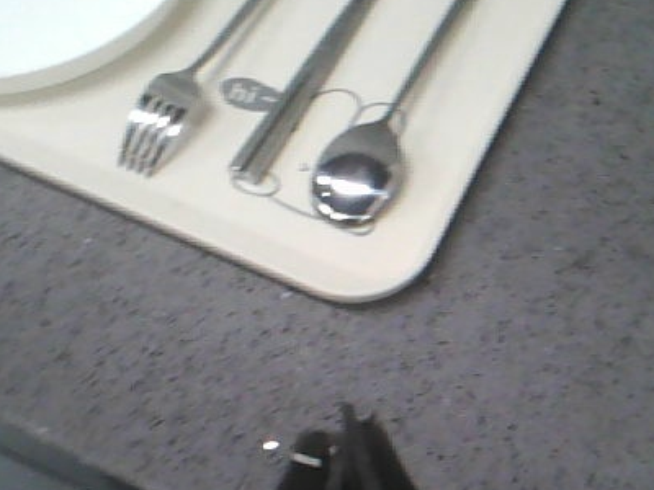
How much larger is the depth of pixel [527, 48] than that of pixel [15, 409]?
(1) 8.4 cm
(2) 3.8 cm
(1) 8.4 cm
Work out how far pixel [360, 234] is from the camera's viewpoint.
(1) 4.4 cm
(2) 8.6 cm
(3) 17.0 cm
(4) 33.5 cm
(4) 33.5 cm
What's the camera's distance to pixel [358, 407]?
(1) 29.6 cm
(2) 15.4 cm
(1) 29.6 cm
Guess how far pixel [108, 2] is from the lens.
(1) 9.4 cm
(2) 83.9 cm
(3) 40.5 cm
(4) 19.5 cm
(3) 40.5 cm
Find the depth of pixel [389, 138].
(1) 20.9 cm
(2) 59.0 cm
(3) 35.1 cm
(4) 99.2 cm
(3) 35.1 cm
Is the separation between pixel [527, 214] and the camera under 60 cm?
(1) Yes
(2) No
(1) Yes
